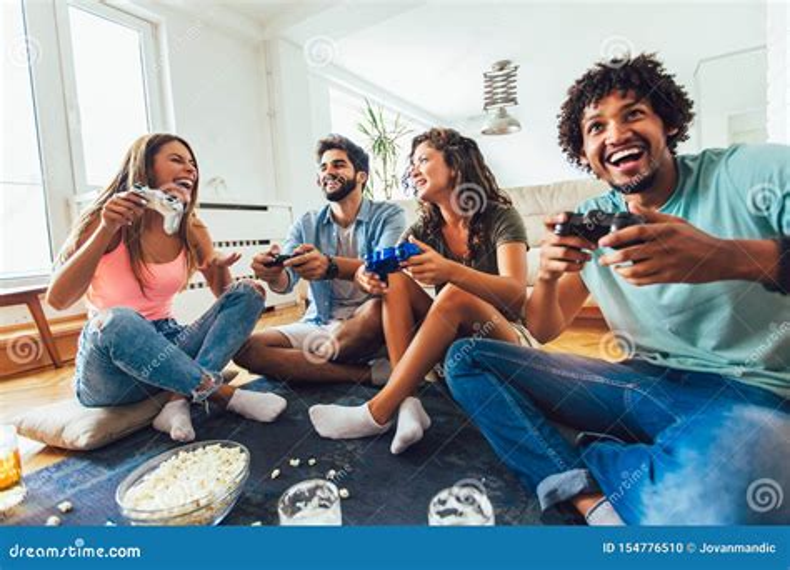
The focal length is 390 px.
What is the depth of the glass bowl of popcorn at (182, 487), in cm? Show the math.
Edges: (119, 484), (244, 484)
Physical size ≈ 19.5 cm
Size in the image = 244 - 119 = 125 px
Depth = focal length × physical size / size in the image = 390 × 19.5 / 125 = 60.8 cm
